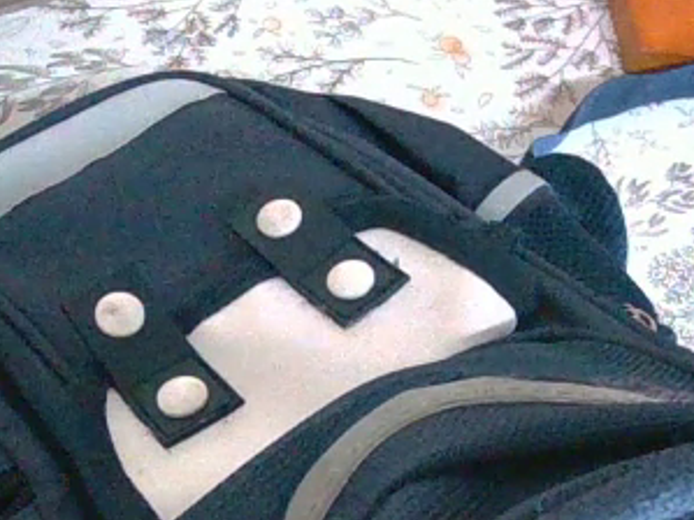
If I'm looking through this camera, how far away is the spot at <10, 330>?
approx. 0.261m

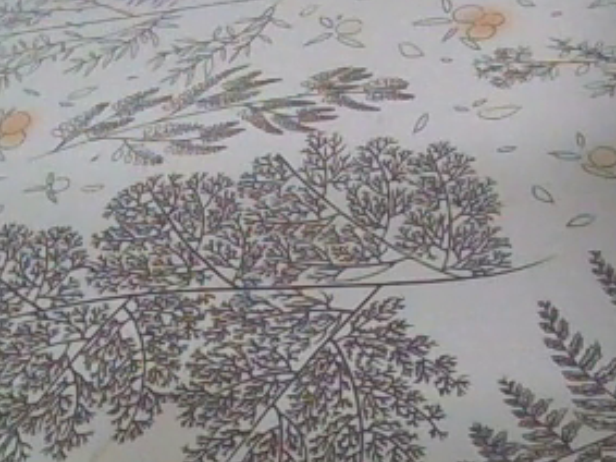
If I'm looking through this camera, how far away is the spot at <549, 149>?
approx. 0.213m

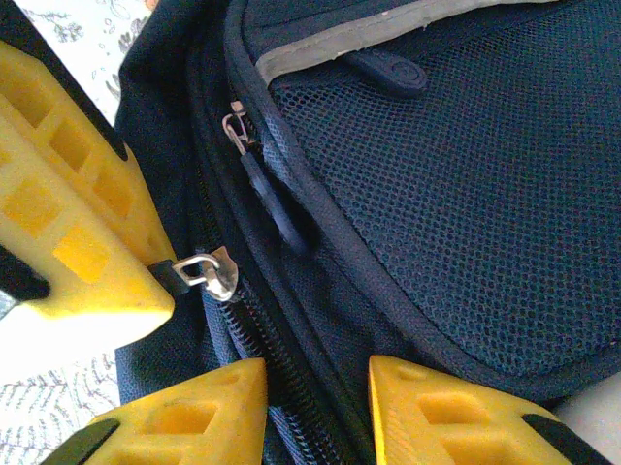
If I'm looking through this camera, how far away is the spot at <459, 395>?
approx. 0.070m

